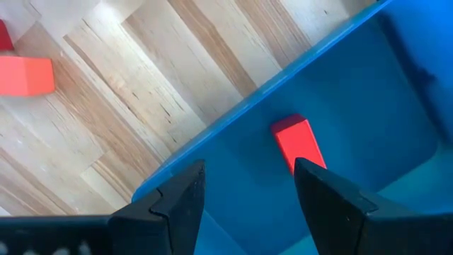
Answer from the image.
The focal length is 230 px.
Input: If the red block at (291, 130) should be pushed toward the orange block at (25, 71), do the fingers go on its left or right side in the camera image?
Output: right
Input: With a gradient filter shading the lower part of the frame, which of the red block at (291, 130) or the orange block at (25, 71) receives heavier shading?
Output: the red block
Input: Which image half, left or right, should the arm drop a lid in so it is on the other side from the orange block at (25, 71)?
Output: right
